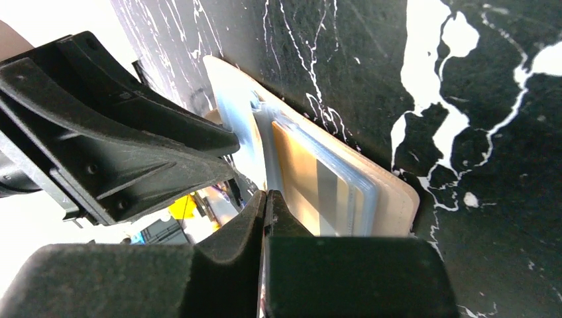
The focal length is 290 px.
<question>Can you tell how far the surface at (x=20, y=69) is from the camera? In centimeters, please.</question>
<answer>13.3 centimeters</answer>
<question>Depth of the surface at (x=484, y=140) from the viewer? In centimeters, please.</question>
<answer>6.7 centimeters</answer>
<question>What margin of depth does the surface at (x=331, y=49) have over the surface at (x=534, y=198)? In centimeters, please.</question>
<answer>3.1 centimeters</answer>
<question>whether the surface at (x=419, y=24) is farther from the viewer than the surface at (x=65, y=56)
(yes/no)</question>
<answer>No</answer>
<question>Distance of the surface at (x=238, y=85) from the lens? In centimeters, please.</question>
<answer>16.2 centimeters</answer>
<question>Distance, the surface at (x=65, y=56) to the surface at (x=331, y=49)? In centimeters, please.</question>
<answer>16.9 centimeters</answer>
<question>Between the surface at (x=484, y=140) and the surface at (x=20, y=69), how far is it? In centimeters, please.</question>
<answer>18.6 centimeters</answer>
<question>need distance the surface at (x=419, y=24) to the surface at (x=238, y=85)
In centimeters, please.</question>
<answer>11.2 centimeters</answer>
